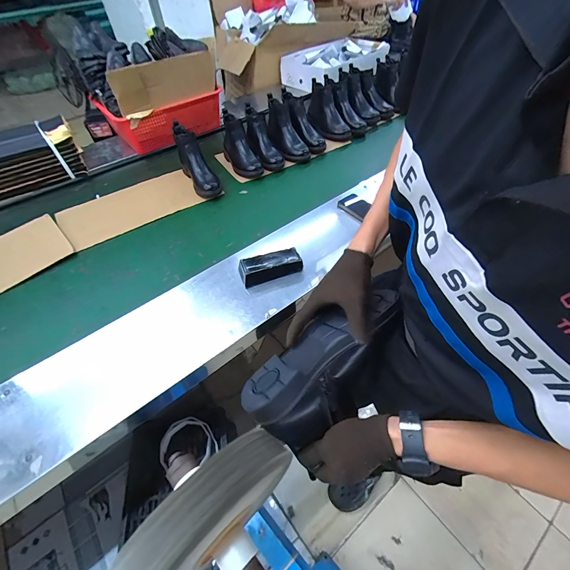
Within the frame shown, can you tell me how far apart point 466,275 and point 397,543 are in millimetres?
1184

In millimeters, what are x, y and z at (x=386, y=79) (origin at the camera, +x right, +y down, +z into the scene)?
(454, -920, 1321)

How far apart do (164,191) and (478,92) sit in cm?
108.9

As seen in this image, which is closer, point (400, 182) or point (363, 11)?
point (400, 182)

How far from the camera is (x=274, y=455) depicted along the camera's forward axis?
388 millimetres

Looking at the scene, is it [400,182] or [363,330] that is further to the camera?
[363,330]

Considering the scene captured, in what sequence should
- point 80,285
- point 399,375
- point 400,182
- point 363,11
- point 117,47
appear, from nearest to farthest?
point 400,182
point 399,375
point 80,285
point 117,47
point 363,11

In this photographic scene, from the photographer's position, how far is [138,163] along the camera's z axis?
3.827 ft

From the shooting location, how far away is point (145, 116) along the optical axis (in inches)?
41.55

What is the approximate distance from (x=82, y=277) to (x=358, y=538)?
3.933ft

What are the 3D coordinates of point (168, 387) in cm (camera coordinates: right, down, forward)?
(-23.2, 20.3, 58.5)

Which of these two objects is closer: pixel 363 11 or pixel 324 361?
pixel 324 361

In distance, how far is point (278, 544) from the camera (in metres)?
0.706

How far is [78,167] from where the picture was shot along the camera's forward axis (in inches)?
40.87

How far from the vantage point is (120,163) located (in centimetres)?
112.4

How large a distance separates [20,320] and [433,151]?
90.7 centimetres

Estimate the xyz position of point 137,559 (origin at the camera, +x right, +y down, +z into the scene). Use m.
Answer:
(-0.147, 0.274, 0.294)

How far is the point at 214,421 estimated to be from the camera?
3.440ft

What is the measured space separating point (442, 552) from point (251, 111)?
1.662m

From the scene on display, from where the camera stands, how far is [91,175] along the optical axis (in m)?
1.083

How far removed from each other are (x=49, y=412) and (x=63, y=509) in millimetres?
810

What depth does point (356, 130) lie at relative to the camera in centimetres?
121.3

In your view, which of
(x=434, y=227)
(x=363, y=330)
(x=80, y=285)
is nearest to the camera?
(x=434, y=227)
